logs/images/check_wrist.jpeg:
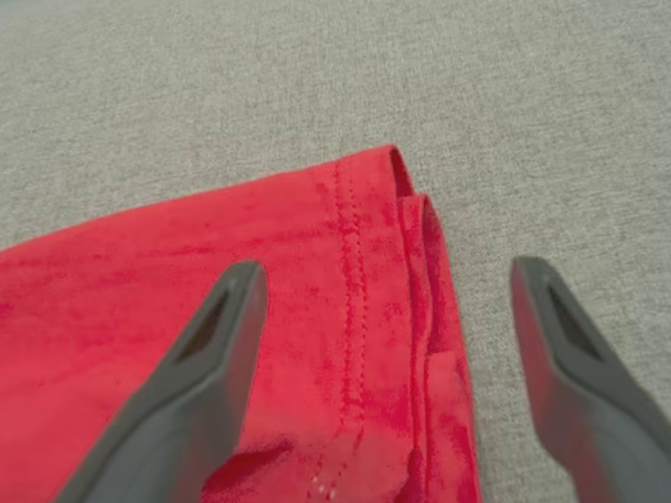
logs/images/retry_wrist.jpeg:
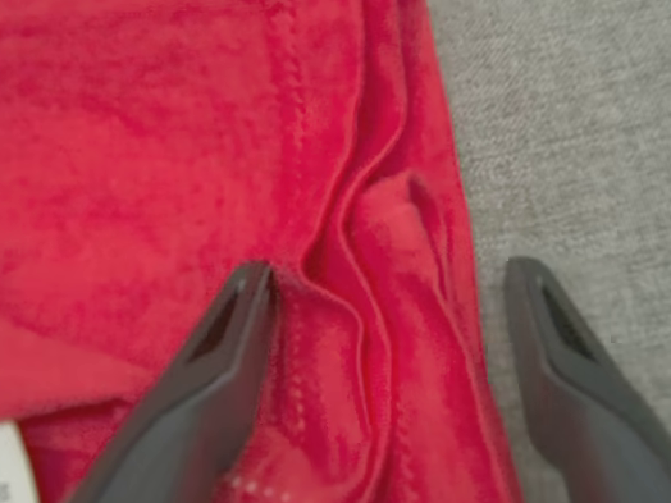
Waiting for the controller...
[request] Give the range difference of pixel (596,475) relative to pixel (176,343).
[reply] -1.1 in.
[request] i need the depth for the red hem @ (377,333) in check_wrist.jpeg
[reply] 6.2 in.
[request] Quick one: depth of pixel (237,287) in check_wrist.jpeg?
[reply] 3.9 in.
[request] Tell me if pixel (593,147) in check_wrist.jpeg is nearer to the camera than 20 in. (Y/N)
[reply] Y.
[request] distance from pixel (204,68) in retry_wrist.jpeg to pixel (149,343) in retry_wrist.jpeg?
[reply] 1.8 in.
